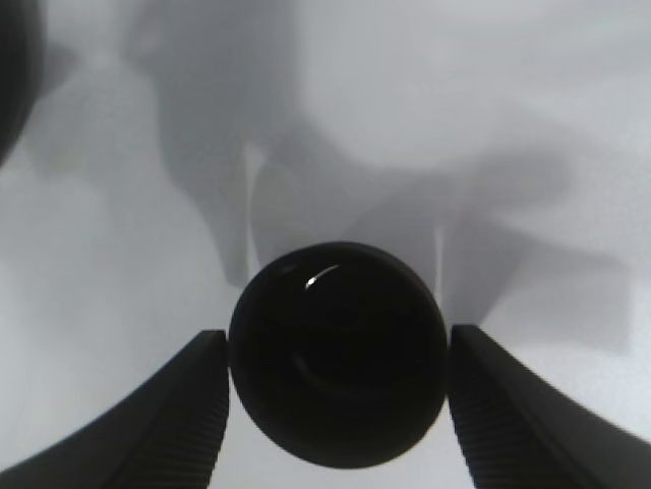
depth at the point at (460, 53):
5.5 inches.
dist the point at (168, 219) to the point at (460, 53):
3.9 inches.
camera depth of the point at (409, 58):
5.6 inches.
depth to the point at (410, 265):
5.7 inches.
camera depth of the point at (168, 26):
6.1 inches.
the point at (168, 219) depth value:
6.3 inches.
measured depth of the point at (214, 152):
6.1 inches.
